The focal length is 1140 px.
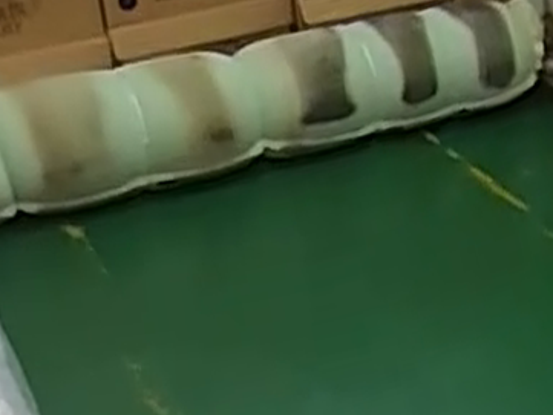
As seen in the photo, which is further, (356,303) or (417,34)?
(417,34)

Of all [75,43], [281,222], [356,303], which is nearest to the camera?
[356,303]

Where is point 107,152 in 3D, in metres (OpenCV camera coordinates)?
(-0.196, -0.065, 1.394)

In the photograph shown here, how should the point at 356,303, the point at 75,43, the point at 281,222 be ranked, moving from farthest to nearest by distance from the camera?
the point at 75,43 > the point at 281,222 > the point at 356,303

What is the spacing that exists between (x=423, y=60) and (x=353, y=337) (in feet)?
1.481

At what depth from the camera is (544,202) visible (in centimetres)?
126.4

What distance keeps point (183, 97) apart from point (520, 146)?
1.334 feet

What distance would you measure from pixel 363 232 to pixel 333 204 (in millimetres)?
65

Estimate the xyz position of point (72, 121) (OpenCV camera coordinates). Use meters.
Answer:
(-0.237, -0.101, 1.399)

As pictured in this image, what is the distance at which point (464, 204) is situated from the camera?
131.2 centimetres

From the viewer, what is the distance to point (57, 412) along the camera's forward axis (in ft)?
3.584

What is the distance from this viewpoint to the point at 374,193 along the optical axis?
137.3cm

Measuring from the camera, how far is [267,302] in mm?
1235

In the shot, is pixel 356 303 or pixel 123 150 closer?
pixel 356 303

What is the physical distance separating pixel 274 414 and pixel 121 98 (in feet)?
1.437

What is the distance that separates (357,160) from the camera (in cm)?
145.5

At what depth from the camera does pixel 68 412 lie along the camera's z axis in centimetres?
108.1

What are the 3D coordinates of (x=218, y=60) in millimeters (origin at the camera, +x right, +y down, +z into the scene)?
(-68, -176, 1401)

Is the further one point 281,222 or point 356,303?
point 281,222

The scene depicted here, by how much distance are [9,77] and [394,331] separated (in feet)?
1.981

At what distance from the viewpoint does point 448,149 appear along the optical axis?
1448 mm

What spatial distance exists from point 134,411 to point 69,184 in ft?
1.306

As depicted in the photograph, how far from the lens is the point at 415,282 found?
1.255 metres
